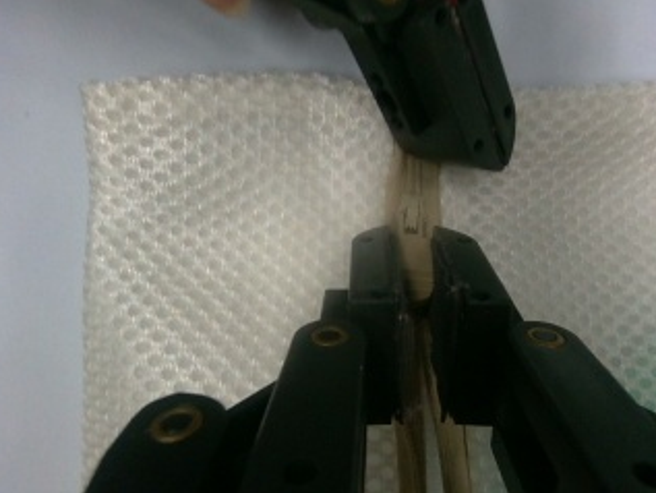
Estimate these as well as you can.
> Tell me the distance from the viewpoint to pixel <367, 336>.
0.073 m from the camera.
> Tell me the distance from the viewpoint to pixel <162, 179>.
0.118 m from the camera.
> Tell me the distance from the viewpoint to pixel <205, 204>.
0.117 m from the camera.
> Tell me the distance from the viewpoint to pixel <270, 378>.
0.112 m from the camera.
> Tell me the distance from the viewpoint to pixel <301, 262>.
0.115 m from the camera.
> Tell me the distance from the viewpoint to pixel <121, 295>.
0.118 m from the camera.
